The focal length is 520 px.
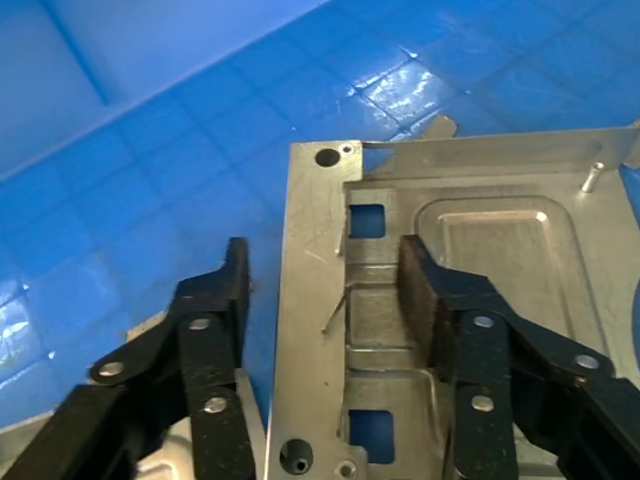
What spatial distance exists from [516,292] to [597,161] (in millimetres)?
61

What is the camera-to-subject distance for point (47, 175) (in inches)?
9.40

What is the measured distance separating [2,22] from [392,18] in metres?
0.178

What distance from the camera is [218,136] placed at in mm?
237

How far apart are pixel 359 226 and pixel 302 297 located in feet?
0.149

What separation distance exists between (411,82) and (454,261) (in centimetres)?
9.8

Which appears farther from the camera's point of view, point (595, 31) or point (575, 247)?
point (595, 31)

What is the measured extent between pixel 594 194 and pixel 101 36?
0.209m

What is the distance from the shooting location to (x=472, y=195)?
0.632ft

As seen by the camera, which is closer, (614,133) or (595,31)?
(614,133)

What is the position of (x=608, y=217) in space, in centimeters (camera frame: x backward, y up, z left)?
(-18.5, 0.8, -9.9)

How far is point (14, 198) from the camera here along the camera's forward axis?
23.4 centimetres

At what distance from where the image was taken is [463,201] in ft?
0.630

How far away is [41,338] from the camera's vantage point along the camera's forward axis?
0.623 feet

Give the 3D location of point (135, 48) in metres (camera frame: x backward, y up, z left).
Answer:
(-0.235, 0.089, 0.086)

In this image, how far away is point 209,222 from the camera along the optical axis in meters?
0.210

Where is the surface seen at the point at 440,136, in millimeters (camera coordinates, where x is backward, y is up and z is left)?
(-216, 42, -49)

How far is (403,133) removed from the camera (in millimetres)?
222

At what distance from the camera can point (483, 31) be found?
0.822 ft

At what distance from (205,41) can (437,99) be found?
0.117m

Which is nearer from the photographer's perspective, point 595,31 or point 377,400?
point 377,400
